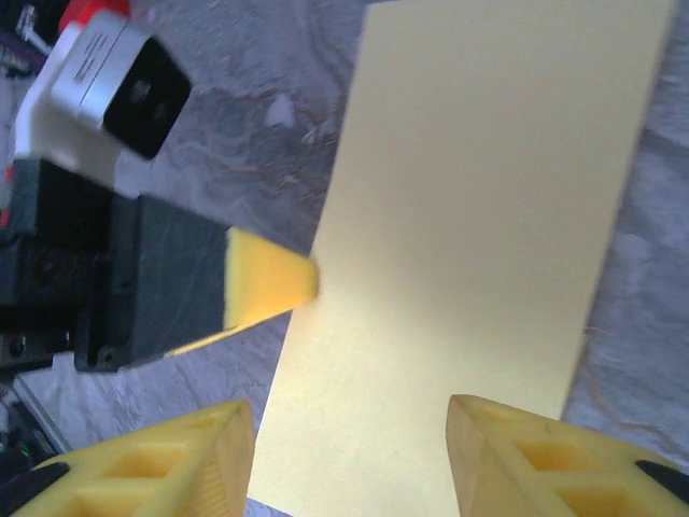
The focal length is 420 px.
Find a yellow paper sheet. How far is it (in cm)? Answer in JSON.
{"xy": [496, 112], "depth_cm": 14.6}
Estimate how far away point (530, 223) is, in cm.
13.7
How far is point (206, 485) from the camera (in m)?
0.066
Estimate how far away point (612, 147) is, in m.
0.123
